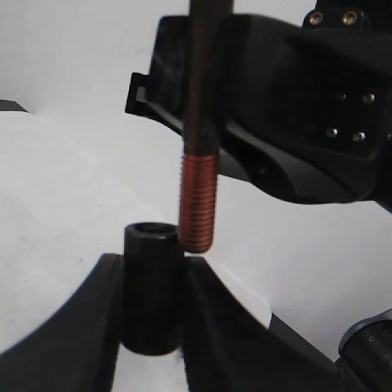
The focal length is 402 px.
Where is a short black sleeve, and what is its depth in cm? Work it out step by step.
Location: (151, 298)
Opposite edges: (152, 355), (154, 222)
Apparent span = sqrt((154 - 152)^2 + (355 - 222)^2) = 133 px
Real span: about 3.5 cm
Depth = focal length * real span / apparent span = 402 * 3.5 / 133 = 10.6 cm
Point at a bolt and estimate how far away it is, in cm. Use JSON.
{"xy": [198, 197], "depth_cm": 9.9}
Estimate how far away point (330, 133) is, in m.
0.112
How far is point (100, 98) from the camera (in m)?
0.787
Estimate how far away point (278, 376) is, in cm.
6.2
